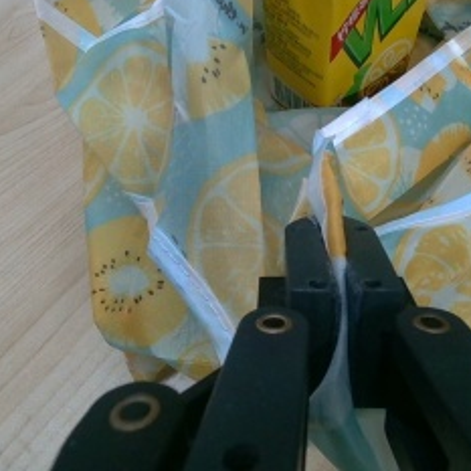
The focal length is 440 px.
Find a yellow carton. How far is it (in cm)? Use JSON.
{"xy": [340, 29], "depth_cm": 16.5}
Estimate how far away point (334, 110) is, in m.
0.20
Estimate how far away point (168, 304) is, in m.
0.17
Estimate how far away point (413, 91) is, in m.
0.17
